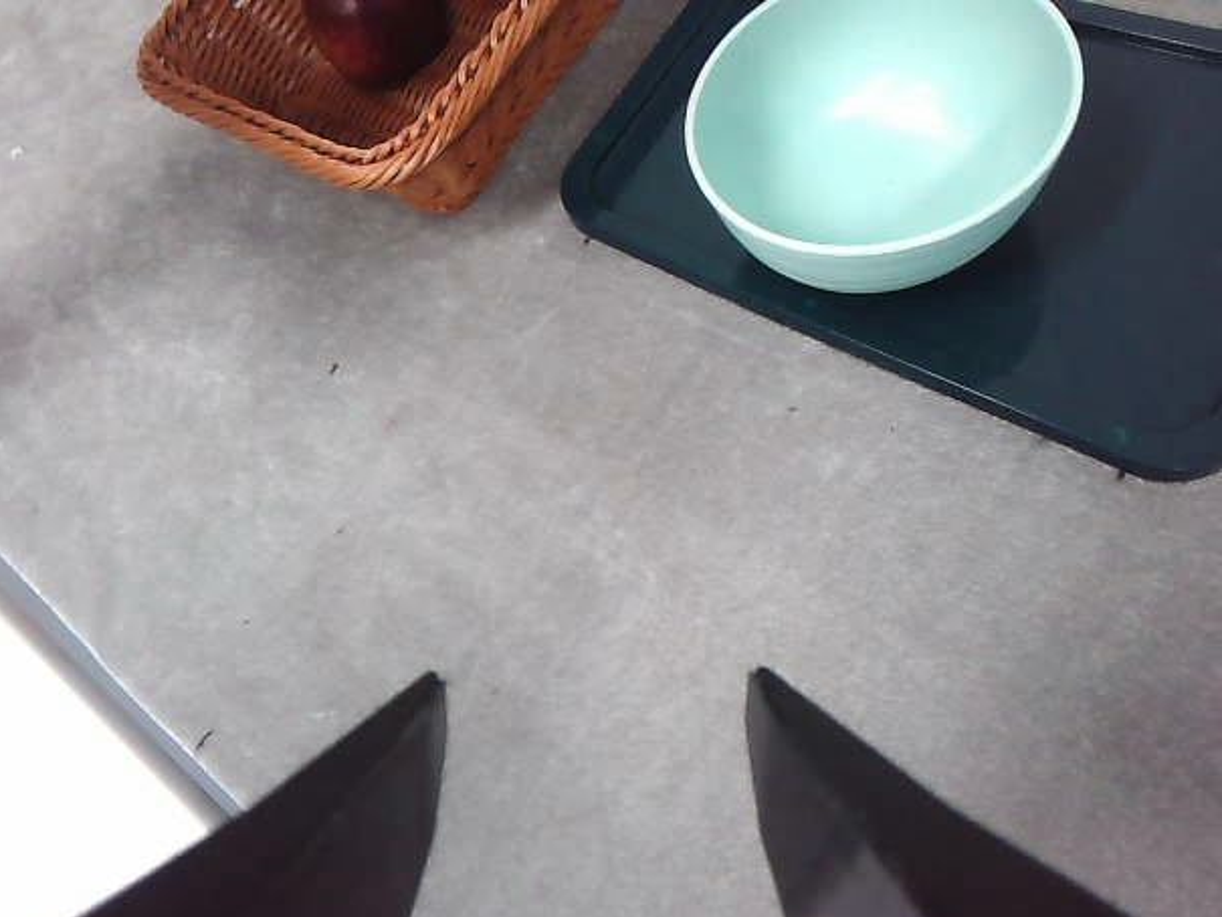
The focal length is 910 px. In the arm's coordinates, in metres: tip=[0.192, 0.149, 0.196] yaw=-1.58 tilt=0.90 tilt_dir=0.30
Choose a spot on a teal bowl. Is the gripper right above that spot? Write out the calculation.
Teal bowl: at (869, 140)
Spot straight below the gripper: (792, 838)
Error right in the image ≈ 0.053 m
Error up in the image ≈ 0.244 m
Image right, in the arm's axes = (cos(yaw), sin(yaw)) = (cos(-1.58), sin(-1.58)) = (-0.009, -1.000)
Image up, in the arm's axes = (-sin(yaw), cos(yaw)) = (1.000, -0.009)
Move = error right × image right + error up × image up = 0.053 × (-0.009, -1.000) + 0.244 × (1.000, -0.009) = (0.244, -0.055) m
New position = tip + move = (0.192, 0.149) + (0.244, -0.055) = (0.436, 0.094) m
Distance to move = √(0.244² + (-0.055)²) = 0.250 m
Lined up (within 0.02 m)? 0.250 ≥ 0.02, so no
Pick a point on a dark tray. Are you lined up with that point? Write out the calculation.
Dark tray: at (1081, 332)
Spot straight below the gripper: (792, 838)
Error right in the image ≈ 0.108 m
Error up in the image ≈ 0.151 m
Image right, in the arm's axes = (cos(yaw), sin(yaw)) = (cos(-1.58), sin(-1.58)) = (-0.009, -1.000)
Image up, in the arm's axes = (-sin(yaw), cos(yaw)) = (1.000, -0.009)
Move = error right × image right + error up × image up = 0.108 × (-0.009, -1.000) + 0.151 × (1.000, -0.009) = (0.150, -0.109) m
New position = tip + move = (0.192, 0.149) + (0.150, -0.109) = (0.342, 0.040) m
Distance to move = √(0.150² + (-0.109)²) = 0.185 m
Lined up (within 0.02 m)? 0.185 ≥ 0.02, so no
